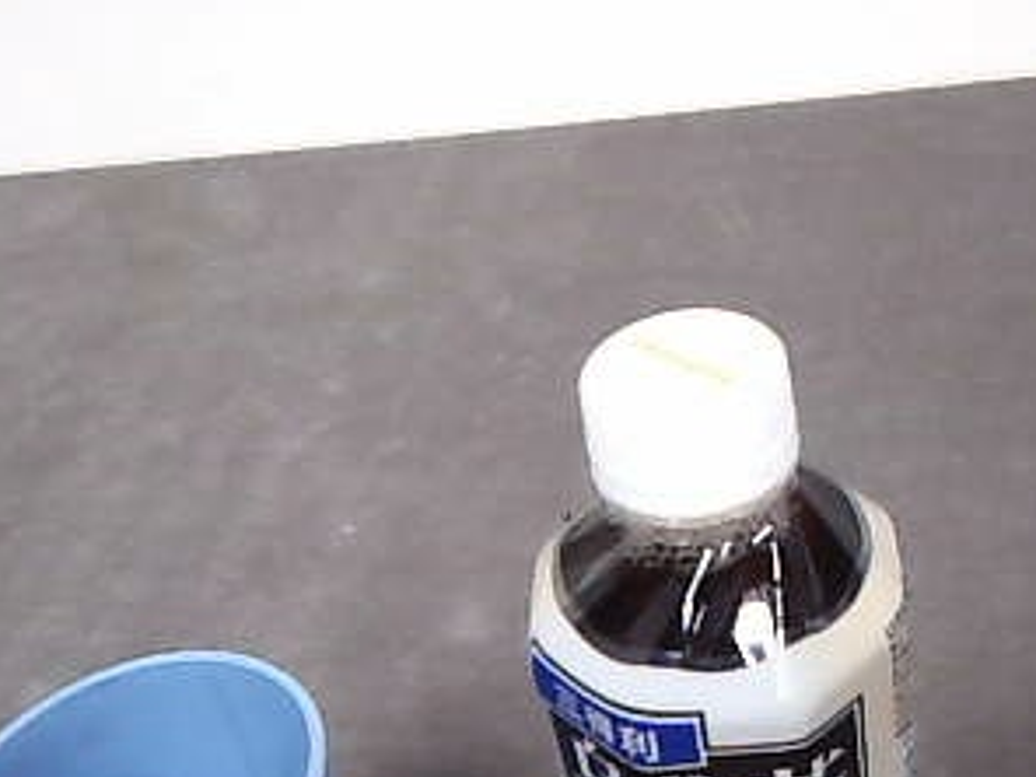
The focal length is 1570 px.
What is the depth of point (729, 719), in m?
0.225
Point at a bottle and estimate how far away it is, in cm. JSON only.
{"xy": [722, 656], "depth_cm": 22.4}
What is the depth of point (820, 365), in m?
0.555
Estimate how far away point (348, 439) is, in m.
0.577
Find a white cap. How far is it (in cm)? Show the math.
Pixel: (684, 393)
Opposite edges: (587, 430), (791, 400)
Span in the image = √((791 − 587)² + (430 − 400)²) = 206 px
Real span ≈ 2.8 cm
Distance from the camera = focal length × real span ÷ span in the image = 1570 × 2.8 ÷ 206 = 21.3 cm
